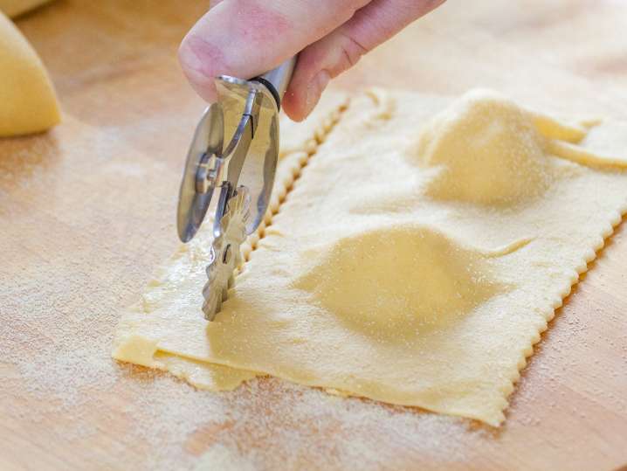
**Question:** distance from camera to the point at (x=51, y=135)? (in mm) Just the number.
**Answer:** 437

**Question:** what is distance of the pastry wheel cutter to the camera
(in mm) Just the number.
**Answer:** 344

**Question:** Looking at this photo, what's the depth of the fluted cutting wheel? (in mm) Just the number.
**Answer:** 346

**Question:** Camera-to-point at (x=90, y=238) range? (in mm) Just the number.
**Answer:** 388

